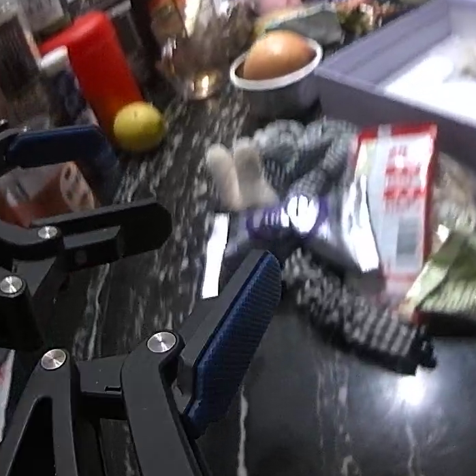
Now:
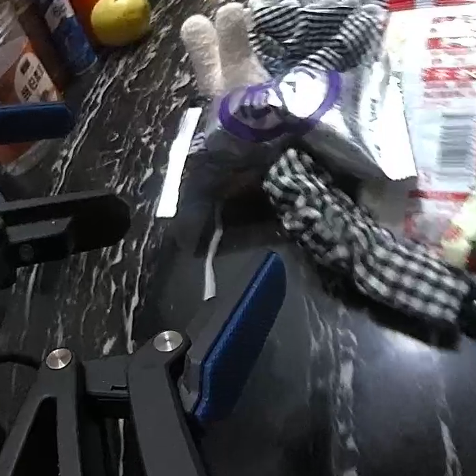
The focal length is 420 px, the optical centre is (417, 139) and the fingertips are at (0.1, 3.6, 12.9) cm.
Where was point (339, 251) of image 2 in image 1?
[333, 315]
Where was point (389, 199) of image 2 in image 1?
[364, 281]
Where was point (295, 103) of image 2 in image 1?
[299, 222]
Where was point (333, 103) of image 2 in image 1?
[323, 220]
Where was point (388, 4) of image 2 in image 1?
[358, 135]
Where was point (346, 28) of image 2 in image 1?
[328, 160]
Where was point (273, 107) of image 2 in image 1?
[284, 226]
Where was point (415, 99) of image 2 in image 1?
[378, 211]
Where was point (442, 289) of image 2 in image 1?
[399, 336]
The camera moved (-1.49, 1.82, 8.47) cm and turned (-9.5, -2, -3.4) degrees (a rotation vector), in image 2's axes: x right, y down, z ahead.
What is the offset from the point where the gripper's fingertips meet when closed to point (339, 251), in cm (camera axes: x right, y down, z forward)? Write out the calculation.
Same point in image 1: (333, 315)
Lens distortion: too large to triangulate
Depth: about 13.8 cm
Right of the camera: about -2.7 cm
Down from the camera: about 3.8 cm
Offset = (right, down, depth) - fingertips = (-2.7, 3.8, 13.8) - (0.1, 3.6, 12.9) = (-2.8, 0.2, 0.9) cm
If I closed now, would that point be between the fingertips? maybe
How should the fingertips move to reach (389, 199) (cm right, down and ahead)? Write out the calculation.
Same point in image 1: (364, 281)
Lens distortion: too large to triangulate
Depth: about 16.7 cm
Right of the camera = (x - centre x) * depth / focal length = (389 - 417) * 16.7 / 420 = -1.1 cm
Down from the camera = (y - centre y) * depth / focal length = (199 - 139) * 16.7 / 420 = 2.4 cm
Offset = (right, down, depth) - fingertips = (-1.1, 2.4, 16.7) - (0.1, 3.6, 12.9) = (-1.2, -1.2, 3.8) cm
If I closed now, would that point be between the fingertips? no
